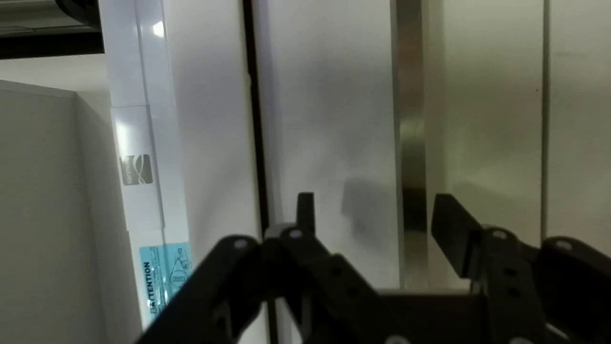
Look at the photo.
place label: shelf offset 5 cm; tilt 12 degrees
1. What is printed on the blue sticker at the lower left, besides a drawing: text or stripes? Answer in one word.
Text
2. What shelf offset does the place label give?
5 cm
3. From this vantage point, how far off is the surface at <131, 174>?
353 mm
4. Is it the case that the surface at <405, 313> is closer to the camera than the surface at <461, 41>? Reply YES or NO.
YES
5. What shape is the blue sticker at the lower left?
Roughly rectangular
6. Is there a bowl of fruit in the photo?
No, there is no bowl of fruit in view.
